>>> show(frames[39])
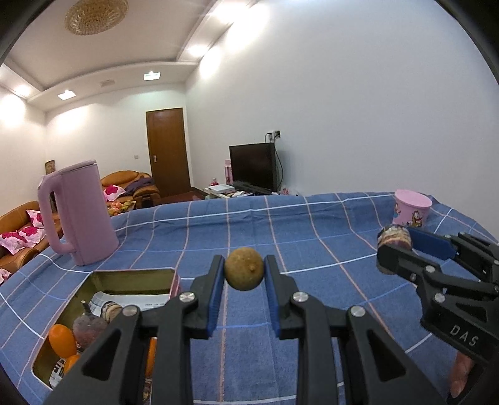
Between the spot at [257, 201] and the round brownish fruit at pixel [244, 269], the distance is 13.0 inches.
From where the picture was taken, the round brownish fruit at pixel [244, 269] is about 4.1 inches away.
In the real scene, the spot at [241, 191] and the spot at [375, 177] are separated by 55.3 inches, point to point.
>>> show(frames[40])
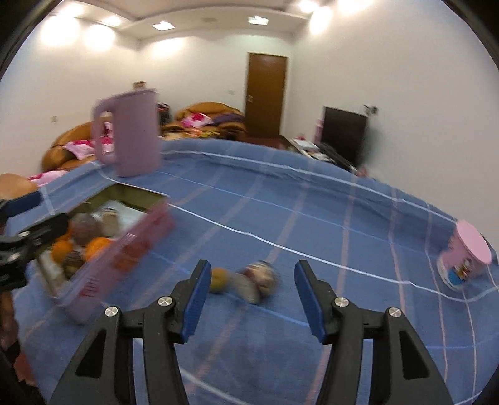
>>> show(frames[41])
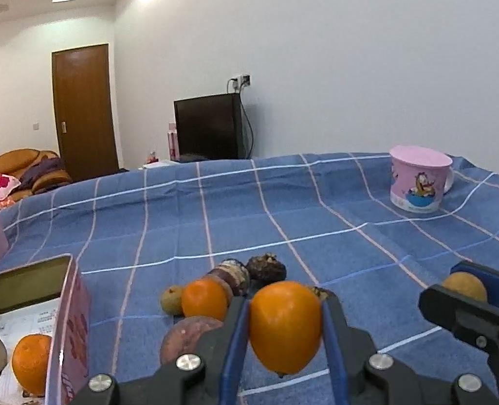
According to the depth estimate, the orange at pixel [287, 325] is 4.1 inches from the camera.
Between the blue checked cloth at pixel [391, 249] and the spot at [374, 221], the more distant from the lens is the spot at [374, 221].
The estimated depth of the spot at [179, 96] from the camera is 95.7 inches.
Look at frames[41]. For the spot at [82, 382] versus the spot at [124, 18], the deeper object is the spot at [124, 18].
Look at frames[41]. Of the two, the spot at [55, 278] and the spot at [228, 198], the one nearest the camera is the spot at [55, 278].
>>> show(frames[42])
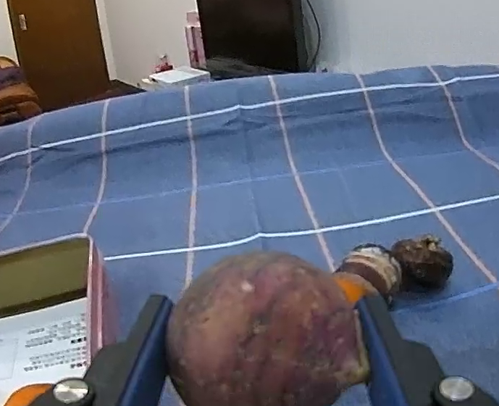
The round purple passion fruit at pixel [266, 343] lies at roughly 3.6 inches from the camera.
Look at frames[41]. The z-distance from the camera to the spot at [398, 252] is 11.0 inches.
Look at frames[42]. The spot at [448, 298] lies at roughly 8.9 inches from the camera.
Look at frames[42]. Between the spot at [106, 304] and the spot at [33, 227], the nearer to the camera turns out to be the spot at [106, 304].
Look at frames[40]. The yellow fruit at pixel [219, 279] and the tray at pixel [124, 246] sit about 4.2 inches from each other.
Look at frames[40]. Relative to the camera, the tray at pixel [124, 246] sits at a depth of 6.6 inches.
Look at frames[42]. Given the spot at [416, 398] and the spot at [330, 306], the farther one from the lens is the spot at [330, 306].
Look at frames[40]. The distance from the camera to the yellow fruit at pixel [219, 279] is 6.6 inches.
